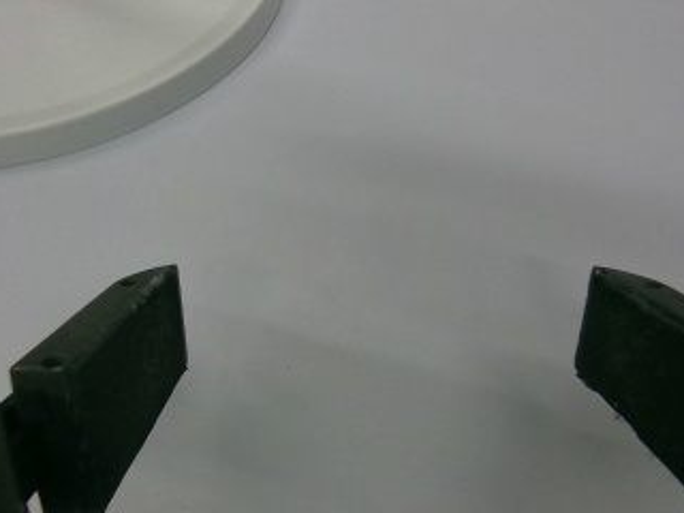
Query: Using depth, how far is the surface at (315, 261) from the surface at (272, 400)? Give it in millimetres. Reply in plain English.
Result: A straight line from the surface at (315, 261) to the surface at (272, 400) would be 37 millimetres long.
Query: How much distance separates the camera from the surface at (103, 332)? Give it in millimetres. Reply in plain English.
Result: The depth of the surface at (103, 332) is 64 millimetres.
Query: Which is closer to where the photo was taken from, the surface at (345, 54) or the surface at (315, 261)? Reply in plain English.
Result: Weighing the surface at (345, 54) against the surface at (315, 261) for camera distance, the nearer is the surface at (315, 261).
Query: I'd like the distance from the camera to the surface at (272, 400). Give it in millimetres. Reply in plain English.
Result: Relative to the camera, the surface at (272, 400) sits at a depth of 104 millimetres.
